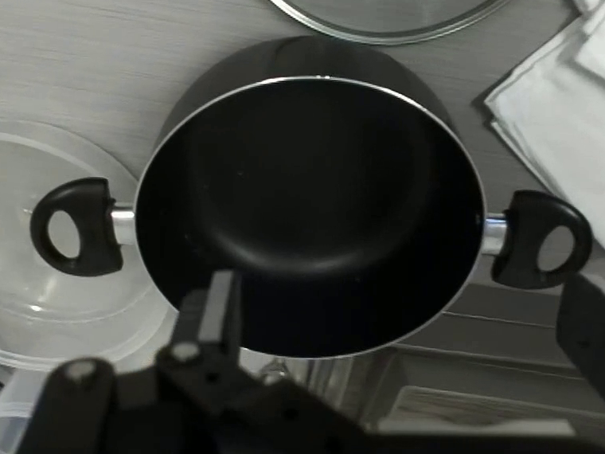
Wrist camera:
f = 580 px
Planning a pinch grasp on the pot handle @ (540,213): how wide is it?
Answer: roughly 7.2 centimeters
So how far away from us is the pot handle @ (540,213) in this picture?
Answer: roughly 40.3 centimeters
